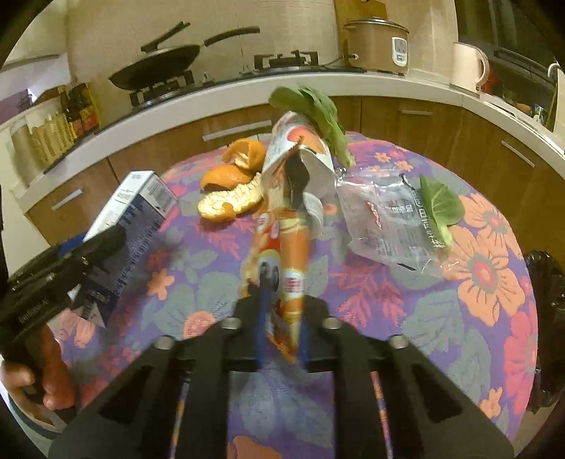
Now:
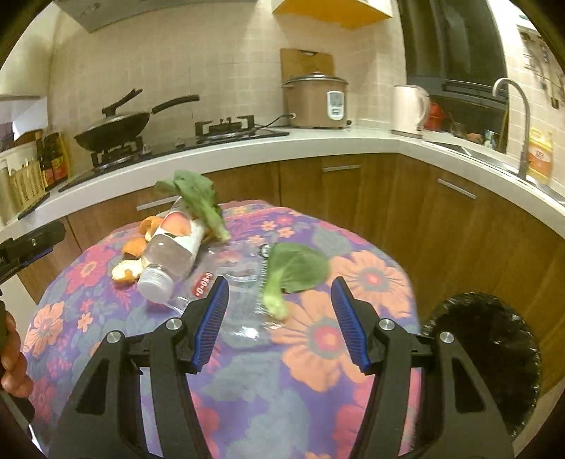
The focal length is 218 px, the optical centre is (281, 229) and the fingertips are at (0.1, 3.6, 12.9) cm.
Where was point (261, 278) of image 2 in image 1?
[419, 208]
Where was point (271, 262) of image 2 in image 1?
[426, 193]
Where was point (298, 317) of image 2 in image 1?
[456, 252]
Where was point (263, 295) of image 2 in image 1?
[436, 227]
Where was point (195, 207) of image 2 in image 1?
[324, 123]
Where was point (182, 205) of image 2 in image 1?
[302, 121]
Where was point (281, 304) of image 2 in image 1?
[451, 237]
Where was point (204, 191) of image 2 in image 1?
[330, 107]
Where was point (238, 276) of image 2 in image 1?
[388, 206]
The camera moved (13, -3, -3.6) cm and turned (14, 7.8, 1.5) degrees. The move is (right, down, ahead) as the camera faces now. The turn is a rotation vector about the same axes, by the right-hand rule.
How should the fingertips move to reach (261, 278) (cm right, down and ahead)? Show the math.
Match in image 1: (419, 208)
Lens distortion: too large to triangulate
Estimated depth ≈ 23.4 cm
Right of the camera ≈ -2.2 cm
Down from the camera ≈ 5.4 cm
From the fingertips = (right, down, depth) − fingertips = (-2.2, 5.4, 23.4) − (0.1, 3.6, 12.9) = (-2.3, 1.8, 10.5) cm
Between the fingers? no
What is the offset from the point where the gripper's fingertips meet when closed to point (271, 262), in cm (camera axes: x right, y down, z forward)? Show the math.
Match in image 1: (426, 193)
Lens distortion: too large to triangulate
Estimated depth ≈ 24.4 cm
Right of the camera = (x − centre x) × depth / focal length = (271 − 281) × 24.4 / 218 = -1.1 cm
Down from the camera = (y − centre y) × depth / focal length = (262 − 229) × 24.4 / 218 = 3.7 cm
From the fingertips = (right, down, depth) − fingertips = (-1.1, 3.7, 24.4) − (0.1, 3.6, 12.9) = (-1.2, 0.1, 11.5) cm
Between the fingers? no
